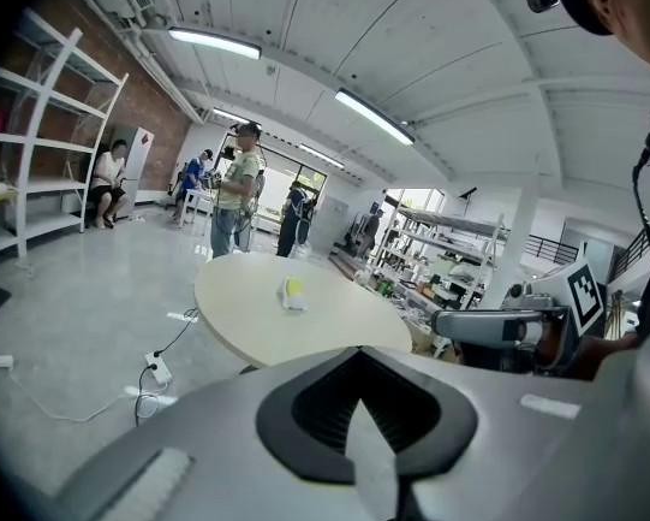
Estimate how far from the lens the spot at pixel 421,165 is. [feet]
10.7 feet
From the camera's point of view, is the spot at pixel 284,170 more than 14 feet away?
yes
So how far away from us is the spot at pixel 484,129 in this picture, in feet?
4.7 feet
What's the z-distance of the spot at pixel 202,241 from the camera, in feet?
10.5 feet
